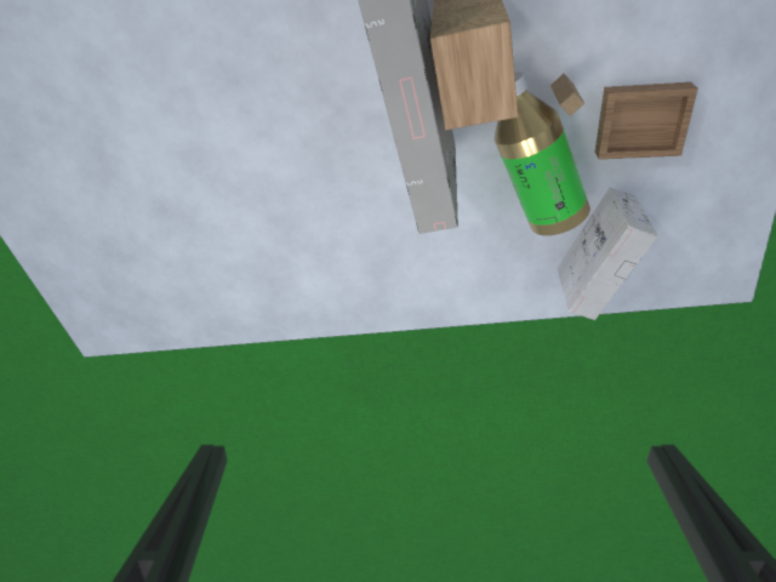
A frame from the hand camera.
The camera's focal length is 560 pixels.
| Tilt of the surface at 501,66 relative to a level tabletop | 0 degrees |
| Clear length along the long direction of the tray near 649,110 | 6.9 cm |
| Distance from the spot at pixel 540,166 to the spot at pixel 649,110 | 13.3 cm |
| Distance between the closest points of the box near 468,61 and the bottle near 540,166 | 1.2 cm |
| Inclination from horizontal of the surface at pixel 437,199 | 0 degrees |
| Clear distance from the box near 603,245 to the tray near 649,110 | 4.3 cm |
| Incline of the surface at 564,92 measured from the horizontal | 89 degrees |
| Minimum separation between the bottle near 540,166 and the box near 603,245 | 2.4 cm |
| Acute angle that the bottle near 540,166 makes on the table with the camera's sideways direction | 63 degrees |
